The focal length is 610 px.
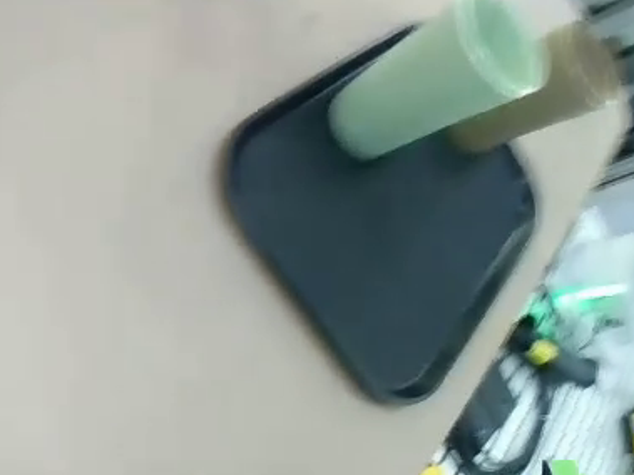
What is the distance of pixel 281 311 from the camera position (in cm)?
43.3

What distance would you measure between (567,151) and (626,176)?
1685 mm

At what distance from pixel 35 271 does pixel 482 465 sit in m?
0.579

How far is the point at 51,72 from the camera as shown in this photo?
14.62 inches

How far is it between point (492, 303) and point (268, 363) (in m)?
0.241

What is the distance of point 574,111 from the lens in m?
0.500

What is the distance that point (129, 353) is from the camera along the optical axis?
36.0 centimetres

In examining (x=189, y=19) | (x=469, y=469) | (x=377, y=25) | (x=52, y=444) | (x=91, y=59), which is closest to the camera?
(x=52, y=444)

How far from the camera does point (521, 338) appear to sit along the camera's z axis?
30.35 inches

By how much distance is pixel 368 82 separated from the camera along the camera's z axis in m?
0.466

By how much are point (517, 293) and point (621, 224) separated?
1769 mm

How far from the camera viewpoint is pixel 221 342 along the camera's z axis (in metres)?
0.400

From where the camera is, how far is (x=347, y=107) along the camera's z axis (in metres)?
0.489

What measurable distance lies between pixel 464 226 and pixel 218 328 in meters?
0.278

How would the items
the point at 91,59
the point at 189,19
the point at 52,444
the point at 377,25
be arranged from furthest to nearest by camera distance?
the point at 377,25, the point at 189,19, the point at 91,59, the point at 52,444

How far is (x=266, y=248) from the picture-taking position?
0.426m

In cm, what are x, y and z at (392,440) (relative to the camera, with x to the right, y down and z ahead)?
(5.8, 16.0, 45.8)

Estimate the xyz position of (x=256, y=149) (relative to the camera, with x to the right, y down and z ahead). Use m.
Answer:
(-0.046, -0.066, 0.453)

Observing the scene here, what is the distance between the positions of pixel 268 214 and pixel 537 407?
1.850ft

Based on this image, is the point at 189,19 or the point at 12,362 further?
the point at 189,19

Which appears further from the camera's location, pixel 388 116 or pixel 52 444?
pixel 388 116

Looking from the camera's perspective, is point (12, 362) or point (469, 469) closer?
point (12, 362)

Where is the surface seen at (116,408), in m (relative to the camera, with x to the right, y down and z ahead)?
(-0.124, 0.101, 0.345)
